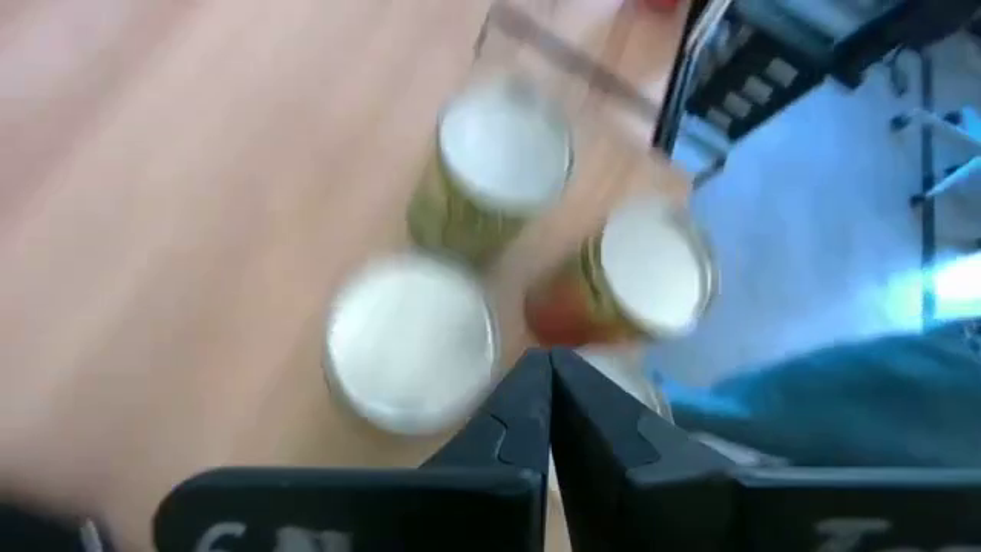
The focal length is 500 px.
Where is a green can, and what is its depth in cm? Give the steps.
Pixel: (498, 167)
Edge pixels: (434, 150), (562, 194)
Apparent span = √((562 - 434)² + (194 - 150)²) = 135 px
Physical span ≈ 6.4 cm
Distance = focal length · physical span / apparent span = 500 · 6.4 / 135 = 23.7 cm
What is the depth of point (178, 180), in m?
0.41
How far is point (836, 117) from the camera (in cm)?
203.6
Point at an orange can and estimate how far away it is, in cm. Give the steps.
Pixel: (632, 289)
Edge pixels: (581, 244), (668, 337)
Apparent span = √((668 - 581)² + (337 - 244)²) = 127 px
Physical span ≈ 6.0 cm
Distance = focal length · physical span / apparent span = 500 · 6.0 / 127 = 23.6 cm
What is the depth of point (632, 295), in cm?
23.0
